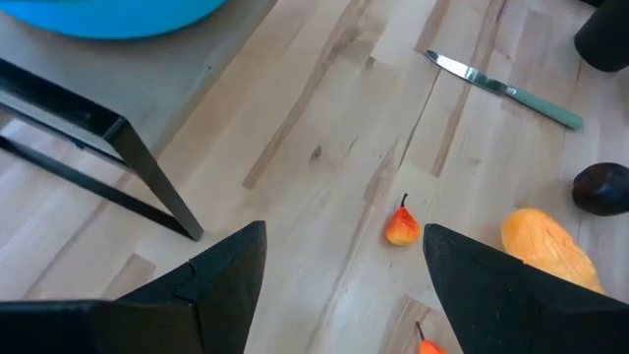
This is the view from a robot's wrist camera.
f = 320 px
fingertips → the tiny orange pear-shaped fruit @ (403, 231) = 7.5 inches
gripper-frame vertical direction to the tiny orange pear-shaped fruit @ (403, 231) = down
